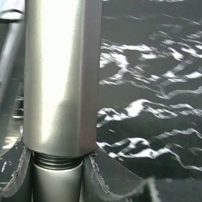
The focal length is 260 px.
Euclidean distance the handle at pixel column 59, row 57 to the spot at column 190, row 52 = 33 cm
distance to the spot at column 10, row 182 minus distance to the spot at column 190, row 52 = -31 cm
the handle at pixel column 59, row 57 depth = 10 cm
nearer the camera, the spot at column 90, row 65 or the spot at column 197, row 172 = The spot at column 90, row 65
